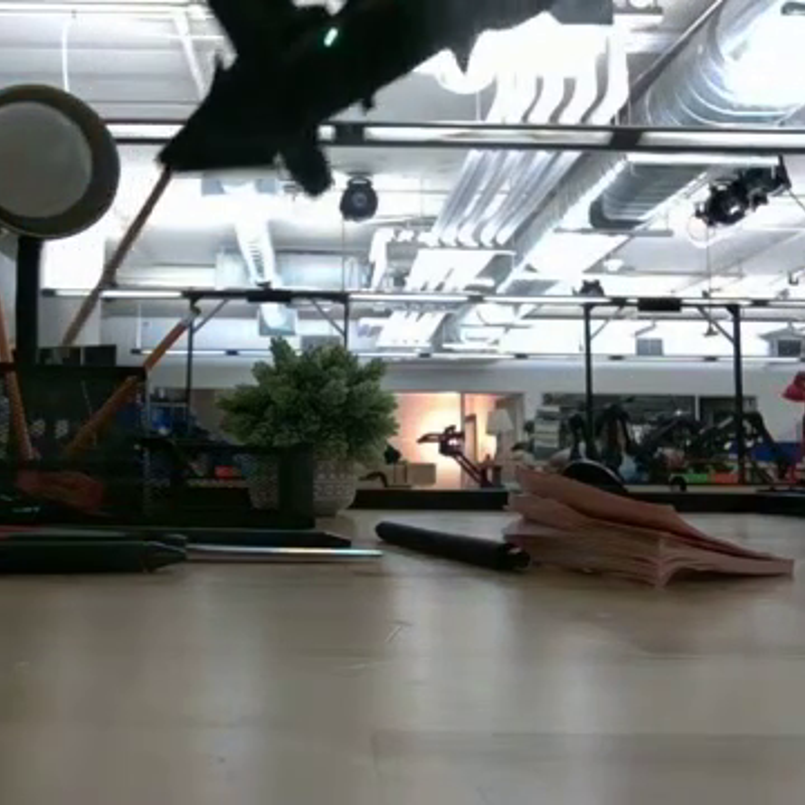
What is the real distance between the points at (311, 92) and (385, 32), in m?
0.06
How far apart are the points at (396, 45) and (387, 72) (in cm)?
1.8
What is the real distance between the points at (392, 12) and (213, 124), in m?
0.13
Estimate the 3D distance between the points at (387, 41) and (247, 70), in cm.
10.4
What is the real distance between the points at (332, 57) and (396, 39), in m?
0.04
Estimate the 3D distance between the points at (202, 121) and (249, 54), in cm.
8.6
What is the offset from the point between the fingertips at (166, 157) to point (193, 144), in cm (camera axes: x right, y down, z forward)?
2.1, -0.3, -1.6
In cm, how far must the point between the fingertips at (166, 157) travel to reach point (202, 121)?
3.7
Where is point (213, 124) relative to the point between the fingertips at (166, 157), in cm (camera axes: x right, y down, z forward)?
3.5, -1.5, -2.1
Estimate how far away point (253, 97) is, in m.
0.45
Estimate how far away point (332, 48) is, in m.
0.46
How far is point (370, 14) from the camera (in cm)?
45.6
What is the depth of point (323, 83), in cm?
46.6
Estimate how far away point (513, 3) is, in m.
0.47
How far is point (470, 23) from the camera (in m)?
0.46
